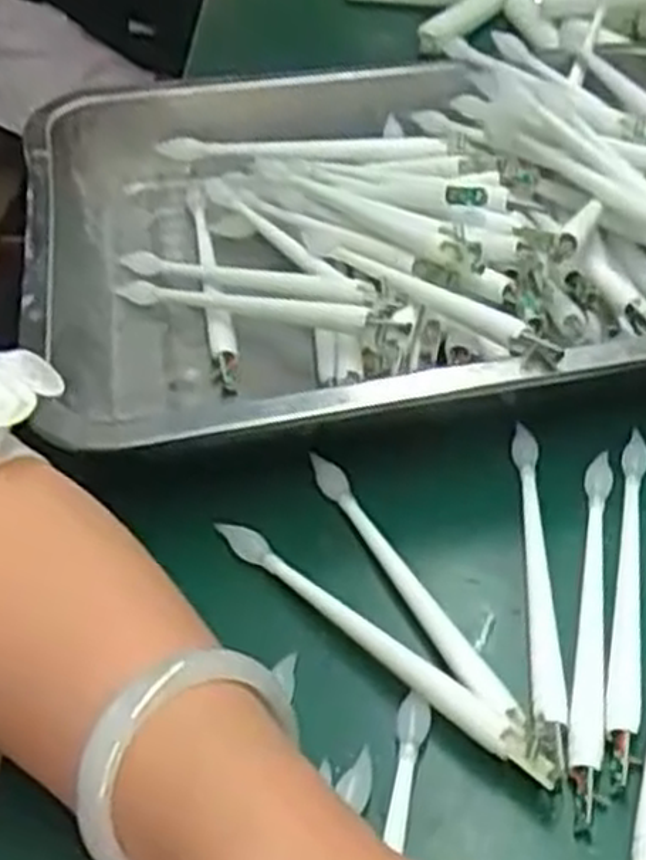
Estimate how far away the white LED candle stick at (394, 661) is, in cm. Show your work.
Edges: (215, 527), (554, 777)
Real size ≈ 14.2 cm
Size in pixels = √((554 - 215)² + (777 - 527)²) = 421 px
Focal length ≈ 1040 px
Depth = focal length · real size / size in pixels = 1040 · 14.2 / 421 = 35.1 cm
